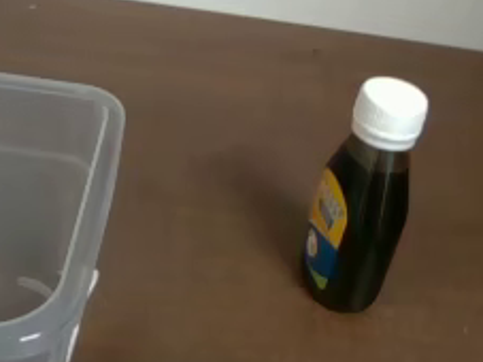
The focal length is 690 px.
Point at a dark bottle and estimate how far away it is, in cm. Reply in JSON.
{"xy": [360, 201], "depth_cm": 30.8}
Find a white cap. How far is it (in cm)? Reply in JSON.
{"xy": [394, 103], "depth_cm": 29.4}
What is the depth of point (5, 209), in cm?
30.4
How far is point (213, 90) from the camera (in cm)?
51.5
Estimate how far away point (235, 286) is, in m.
0.34
